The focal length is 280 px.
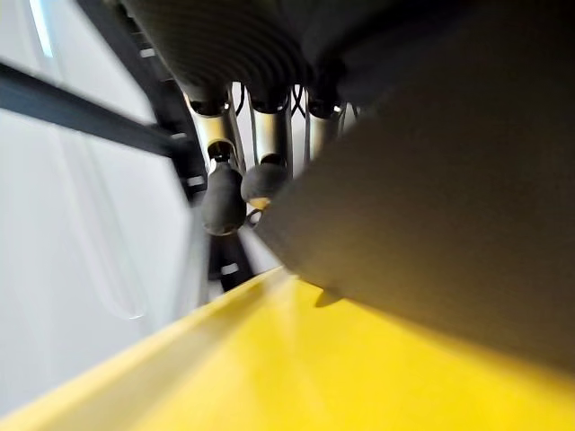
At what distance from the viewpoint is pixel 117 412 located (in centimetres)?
8.4

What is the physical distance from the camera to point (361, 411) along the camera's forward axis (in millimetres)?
73

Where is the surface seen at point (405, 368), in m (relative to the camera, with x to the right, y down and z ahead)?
(0.032, 0.039, 0.080)

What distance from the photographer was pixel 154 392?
0.300 ft

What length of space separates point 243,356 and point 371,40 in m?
0.10

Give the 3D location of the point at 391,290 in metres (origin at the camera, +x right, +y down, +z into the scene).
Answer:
(0.031, 0.019, 0.089)

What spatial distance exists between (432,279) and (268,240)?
0.06 metres

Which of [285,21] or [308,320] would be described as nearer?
[285,21]

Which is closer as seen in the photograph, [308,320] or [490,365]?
[490,365]

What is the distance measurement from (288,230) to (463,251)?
5.2 centimetres

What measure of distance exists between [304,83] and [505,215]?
7.0cm

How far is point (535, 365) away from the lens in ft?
0.24

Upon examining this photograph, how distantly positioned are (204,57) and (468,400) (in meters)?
0.12

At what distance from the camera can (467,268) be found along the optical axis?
0.220 feet

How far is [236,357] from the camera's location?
0.10 m

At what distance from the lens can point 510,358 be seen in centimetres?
7.7

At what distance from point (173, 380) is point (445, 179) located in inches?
4.00

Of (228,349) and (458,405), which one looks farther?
(228,349)

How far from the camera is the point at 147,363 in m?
0.11

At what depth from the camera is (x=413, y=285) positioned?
0.08 metres

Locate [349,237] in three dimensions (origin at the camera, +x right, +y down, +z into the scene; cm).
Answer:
(1.6, 0.2, 8.2)
